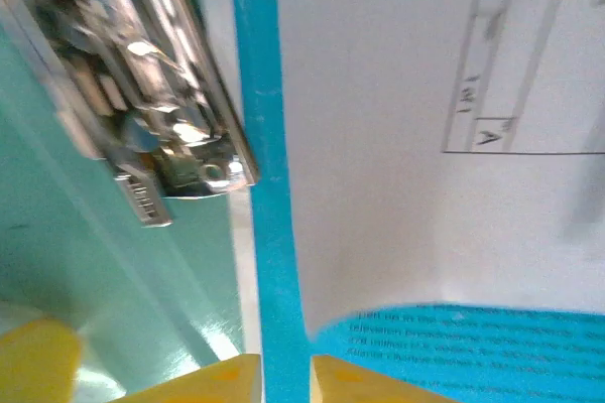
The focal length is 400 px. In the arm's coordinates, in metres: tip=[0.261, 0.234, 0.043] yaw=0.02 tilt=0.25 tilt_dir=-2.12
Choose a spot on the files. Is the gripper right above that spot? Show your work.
Files: pixel (413, 190)
Where the gripper would land: (299, 283)
Error right in the picture ≈ 0.026 m
Error up in the picture ≈ 0.034 m
Picture right, in the arm's axes = (cos(yaw), sin(yaw)) = (cos(0.02), sin(0.02)) = (1.000, 0.020)
Picture up, in the arm's axes = (-sin(yaw), cos(yaw)) = (-0.020, 1.000)
Move = error right * picture right + error up * picture up = 0.026 * (1.000, 0.020) + 0.034 * (-0.020, 1.000) = (0.025, 0.035) m
New position = tip + move = (0.261, 0.234) + (0.025, 0.035) = (0.286, 0.269) m
Length of the move = sqrt(0.025^2 + 0.035^2) = 0.043 m
Lined up (within 0.02 m)? 0.043 >= 0.02, so no
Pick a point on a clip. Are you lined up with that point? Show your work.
Clip: pixel (151, 120)
Where the gripper would land: (299, 283)
Error right in the picture ≈ -0.035 m
Error up in the picture ≈ 0.049 m
Picture right, in the arm's axes = (cos(yaw), sin(yaw)) = (cos(0.02), sin(0.02)) = (1.000, 0.020)
Picture up, in the arm's axes = (-sin(yaw), cos(yaw)) = (-0.020, 1.000)
Move = error right * picture right + error up * picture up = -0.035 * (1.000, 0.020) + 0.049 * (-0.020, 1.000) = (-0.036, 0.048) m
New position = tip + move = (0.261, 0.234) + (-0.036, 0.048) = (0.225, 0.282) m
Length of the move = sqrt((-0.036)^2 + 0.048^2) = 0.060 m
Lined up (within 0.02 m)? 0.060 >= 0.02, so no
